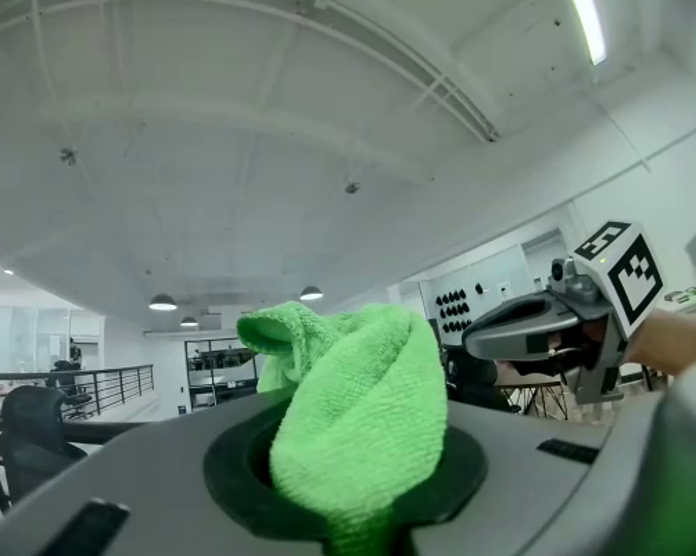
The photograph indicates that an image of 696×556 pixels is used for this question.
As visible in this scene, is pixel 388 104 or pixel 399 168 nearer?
pixel 388 104

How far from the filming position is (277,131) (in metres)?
2.074

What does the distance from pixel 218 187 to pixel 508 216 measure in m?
4.276

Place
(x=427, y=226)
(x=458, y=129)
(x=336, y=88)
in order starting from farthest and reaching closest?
(x=427, y=226) → (x=458, y=129) → (x=336, y=88)

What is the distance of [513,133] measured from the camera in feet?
7.106

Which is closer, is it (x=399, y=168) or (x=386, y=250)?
(x=399, y=168)

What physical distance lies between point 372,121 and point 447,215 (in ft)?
6.173

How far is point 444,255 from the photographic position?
11.012 feet

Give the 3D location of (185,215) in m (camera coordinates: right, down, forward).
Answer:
(-2.889, -1.121, 3.058)

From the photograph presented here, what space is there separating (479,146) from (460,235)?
1.427m

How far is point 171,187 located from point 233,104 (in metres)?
1.699

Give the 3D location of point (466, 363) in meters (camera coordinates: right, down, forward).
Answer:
(0.482, 0.347, 0.757)

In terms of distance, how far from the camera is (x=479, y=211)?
2.800 metres

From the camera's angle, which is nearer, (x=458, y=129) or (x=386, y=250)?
(x=458, y=129)

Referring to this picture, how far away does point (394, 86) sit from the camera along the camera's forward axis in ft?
6.073

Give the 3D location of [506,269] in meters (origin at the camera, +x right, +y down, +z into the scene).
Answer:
(3.593, -0.187, 4.141)

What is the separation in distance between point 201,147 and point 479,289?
604.7 centimetres

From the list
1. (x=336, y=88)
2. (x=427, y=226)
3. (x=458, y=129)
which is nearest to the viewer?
(x=336, y=88)

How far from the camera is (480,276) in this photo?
468.2cm

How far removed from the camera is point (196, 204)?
9.627ft

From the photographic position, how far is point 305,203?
3.633 meters

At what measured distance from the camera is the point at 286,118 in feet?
6.697

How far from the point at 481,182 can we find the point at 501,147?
591 mm
